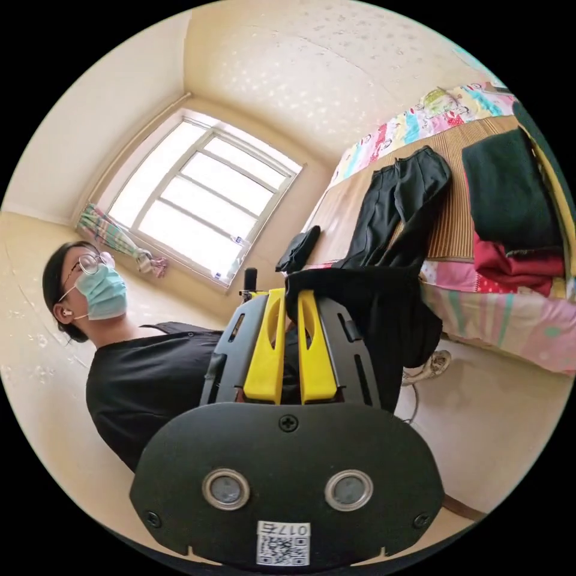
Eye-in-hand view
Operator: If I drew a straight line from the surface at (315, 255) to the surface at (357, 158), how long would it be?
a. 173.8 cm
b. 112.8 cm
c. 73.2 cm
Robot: b
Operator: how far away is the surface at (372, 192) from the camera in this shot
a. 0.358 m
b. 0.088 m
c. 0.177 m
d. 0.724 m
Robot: d
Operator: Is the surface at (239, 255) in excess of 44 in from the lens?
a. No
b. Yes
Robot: b
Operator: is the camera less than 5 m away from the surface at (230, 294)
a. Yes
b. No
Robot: a
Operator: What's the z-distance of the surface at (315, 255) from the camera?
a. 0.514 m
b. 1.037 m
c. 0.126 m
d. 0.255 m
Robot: b
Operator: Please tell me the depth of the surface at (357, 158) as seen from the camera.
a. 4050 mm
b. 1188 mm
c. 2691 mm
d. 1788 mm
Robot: b
